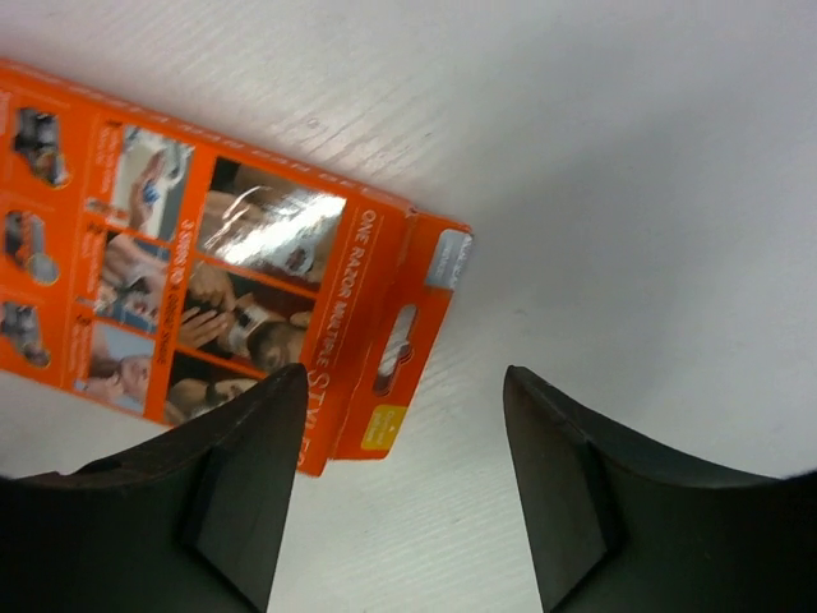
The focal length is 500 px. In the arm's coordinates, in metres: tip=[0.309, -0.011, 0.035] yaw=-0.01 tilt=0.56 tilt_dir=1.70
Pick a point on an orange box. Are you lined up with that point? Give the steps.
Orange box: at (183, 261)
Spot straight below the gripper: (402, 342)
Offset right in the picture: about -0.066 m
Offset up in the picture: about 0.028 m
Picture right, in the arm's axes = (cos(yaw), sin(yaw)) = (cos(-0.01), sin(-0.01)) = (1.000, -0.010)
Picture up, in the arm's axes = (-sin(yaw), cos(yaw)) = (0.010, 1.000)
Move = offset right * picture right + offset up * picture up = -0.066 * (1.000, -0.010) + 0.028 * (0.010, 1.000) = (-0.066, 0.029) m
New position = tip + move = (0.309, -0.011) + (-0.066, 0.029) = (0.243, 0.018) m
Distance to move = sqrt((-0.066)^2 + 0.029^2) = 0.072 m
Lined up (within 0.02 m)? 0.072 >= 0.02, so no
